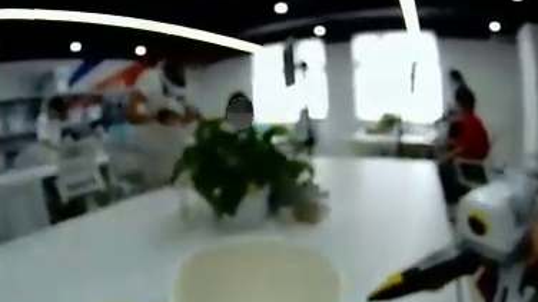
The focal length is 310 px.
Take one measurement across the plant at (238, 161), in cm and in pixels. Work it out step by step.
Real size ≈ 32.8 cm
Endpoints: (197, 129), (284, 196)
Size in the image = √((284 - 197)² + (196 - 129)²) = 110 px
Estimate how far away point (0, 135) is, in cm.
390.4
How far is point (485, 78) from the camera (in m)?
3.956
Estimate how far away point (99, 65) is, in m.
5.679
